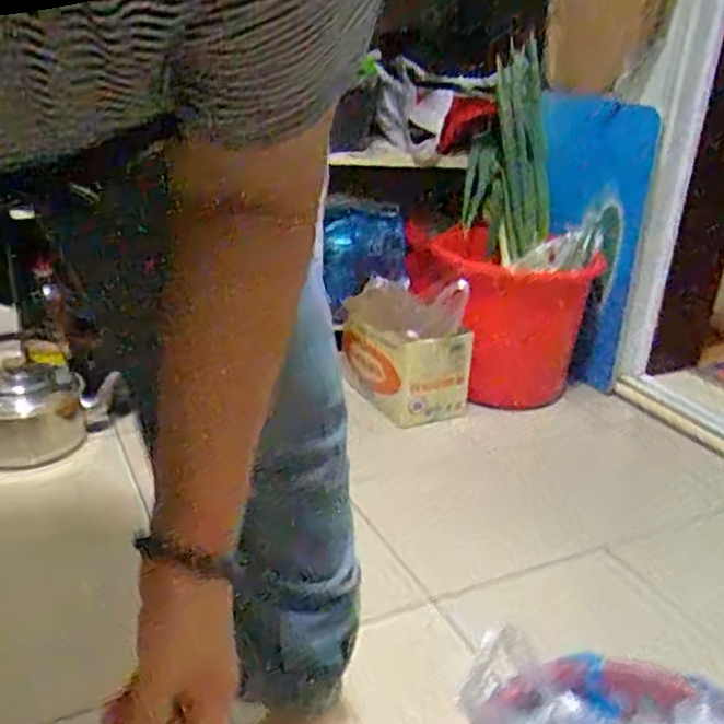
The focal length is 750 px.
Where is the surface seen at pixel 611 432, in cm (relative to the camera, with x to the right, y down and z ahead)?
(48.9, 13.8, 146.5)

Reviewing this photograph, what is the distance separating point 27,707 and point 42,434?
42.4 cm

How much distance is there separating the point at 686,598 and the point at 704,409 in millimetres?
480

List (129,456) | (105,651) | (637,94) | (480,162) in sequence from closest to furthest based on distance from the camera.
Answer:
(105,651) → (129,456) → (637,94) → (480,162)

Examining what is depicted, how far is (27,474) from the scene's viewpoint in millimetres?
1245

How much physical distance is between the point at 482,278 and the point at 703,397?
1.666 ft

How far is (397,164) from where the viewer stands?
159.2cm

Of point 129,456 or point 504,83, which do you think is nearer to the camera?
point 129,456

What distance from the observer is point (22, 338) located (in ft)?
4.238

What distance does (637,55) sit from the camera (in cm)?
145.6

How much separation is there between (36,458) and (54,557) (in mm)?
168

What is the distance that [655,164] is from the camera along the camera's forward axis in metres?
1.474

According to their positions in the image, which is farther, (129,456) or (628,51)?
(628,51)

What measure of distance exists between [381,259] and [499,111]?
16.47 inches

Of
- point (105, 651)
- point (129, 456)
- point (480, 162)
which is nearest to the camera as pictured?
point (105, 651)

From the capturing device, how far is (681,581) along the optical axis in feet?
3.573

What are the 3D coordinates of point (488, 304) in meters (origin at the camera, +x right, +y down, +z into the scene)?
(0.265, -0.120, 1.568)

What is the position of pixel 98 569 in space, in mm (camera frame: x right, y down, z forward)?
(-420, 331, 1195)

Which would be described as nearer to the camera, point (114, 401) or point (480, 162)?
point (114, 401)

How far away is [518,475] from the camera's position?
1.500 meters

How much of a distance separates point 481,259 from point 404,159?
0.889ft

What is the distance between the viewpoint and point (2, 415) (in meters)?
1.266

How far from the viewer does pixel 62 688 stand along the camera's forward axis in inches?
42.71
